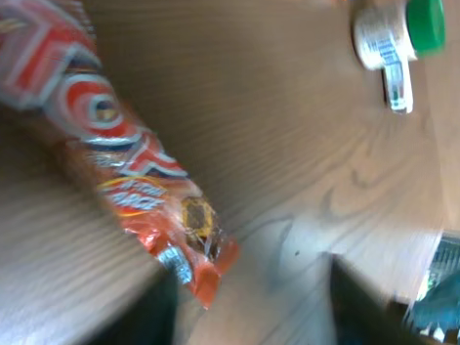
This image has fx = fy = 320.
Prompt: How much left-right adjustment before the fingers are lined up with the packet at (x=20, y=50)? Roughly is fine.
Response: left 8 cm

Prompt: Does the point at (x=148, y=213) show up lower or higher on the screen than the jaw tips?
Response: higher

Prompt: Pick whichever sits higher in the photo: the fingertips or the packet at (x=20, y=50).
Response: the packet at (x=20, y=50)

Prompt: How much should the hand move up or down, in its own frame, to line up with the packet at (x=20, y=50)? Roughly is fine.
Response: up 6 cm

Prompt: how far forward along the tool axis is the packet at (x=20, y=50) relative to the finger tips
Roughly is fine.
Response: 4 cm

